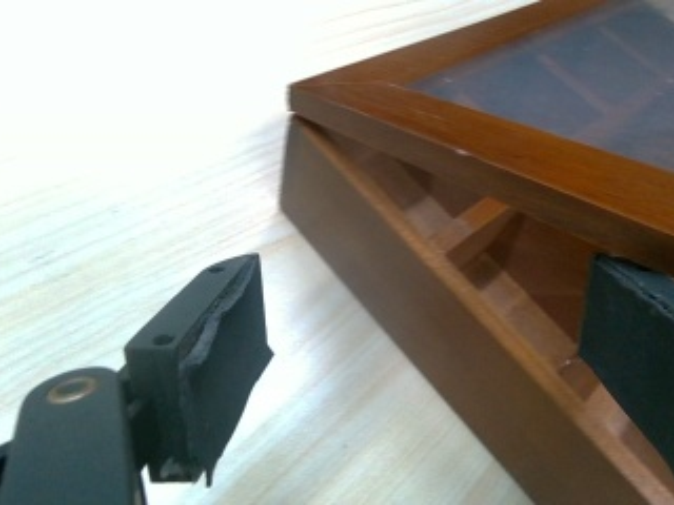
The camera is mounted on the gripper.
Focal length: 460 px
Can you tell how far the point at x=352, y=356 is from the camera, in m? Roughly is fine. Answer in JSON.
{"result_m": 0.17}
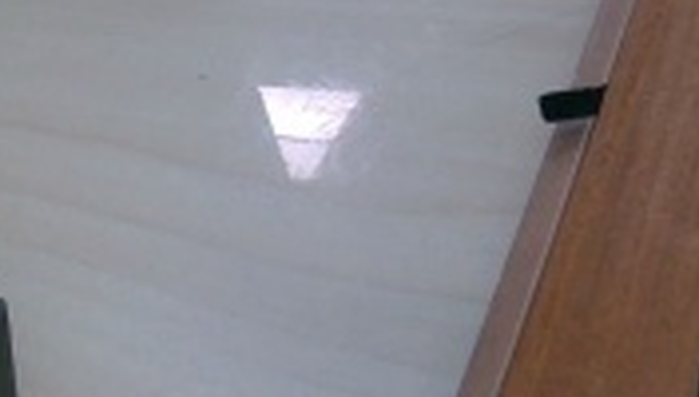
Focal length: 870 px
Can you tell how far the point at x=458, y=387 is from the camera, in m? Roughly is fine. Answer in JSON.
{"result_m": 0.12}
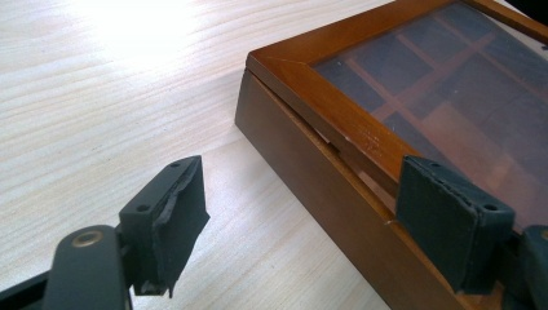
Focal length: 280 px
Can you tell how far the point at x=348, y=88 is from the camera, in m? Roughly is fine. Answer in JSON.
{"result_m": 0.17}
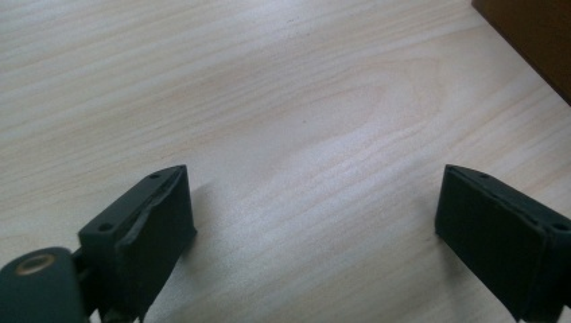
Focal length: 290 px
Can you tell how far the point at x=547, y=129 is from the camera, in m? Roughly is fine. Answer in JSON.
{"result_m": 0.11}
